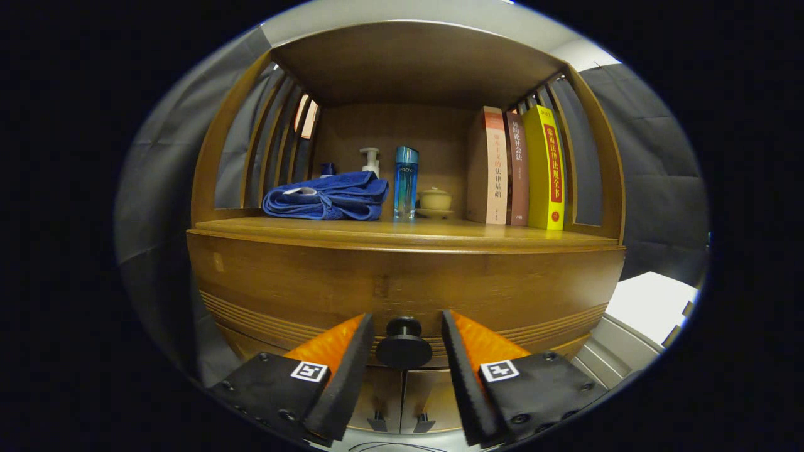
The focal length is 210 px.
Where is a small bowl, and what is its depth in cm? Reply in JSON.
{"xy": [434, 198], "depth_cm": 43.7}
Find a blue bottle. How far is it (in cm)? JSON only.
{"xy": [406, 154], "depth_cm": 44.2}
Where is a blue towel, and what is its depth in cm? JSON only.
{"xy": [342, 196], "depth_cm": 26.5}
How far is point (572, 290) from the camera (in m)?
0.167
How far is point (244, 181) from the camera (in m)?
0.253
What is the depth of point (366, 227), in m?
0.204
